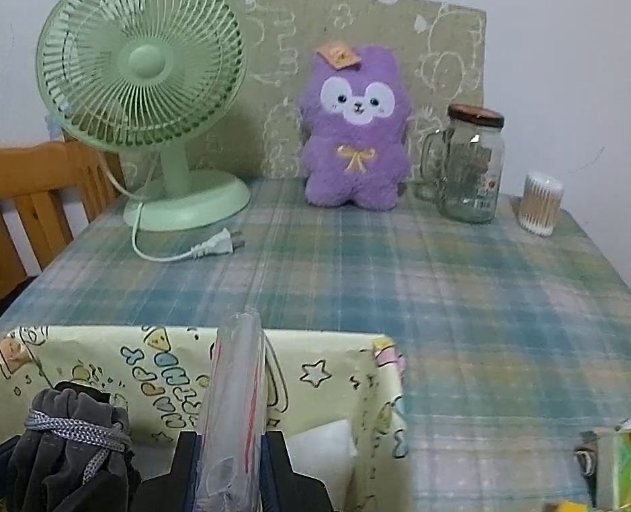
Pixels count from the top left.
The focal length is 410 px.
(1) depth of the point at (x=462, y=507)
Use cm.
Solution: 20 centimetres
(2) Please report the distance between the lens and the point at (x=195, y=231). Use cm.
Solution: 48 centimetres
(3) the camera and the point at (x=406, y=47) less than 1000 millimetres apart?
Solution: Yep
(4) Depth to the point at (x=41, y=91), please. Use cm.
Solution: 33 centimetres
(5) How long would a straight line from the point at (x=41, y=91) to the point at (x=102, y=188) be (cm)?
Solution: 28 centimetres
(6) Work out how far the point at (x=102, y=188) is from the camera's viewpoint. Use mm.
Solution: 597 millimetres
